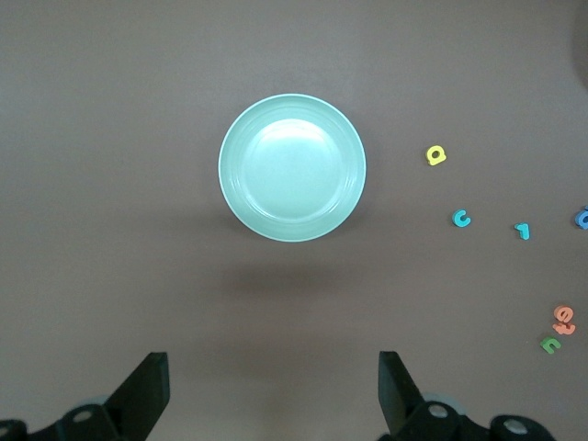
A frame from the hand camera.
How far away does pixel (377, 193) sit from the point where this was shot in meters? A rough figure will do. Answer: 0.51 meters
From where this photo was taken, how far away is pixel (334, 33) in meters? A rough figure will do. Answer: 0.47 meters
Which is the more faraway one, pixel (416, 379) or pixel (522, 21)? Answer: Pixel (416, 379)
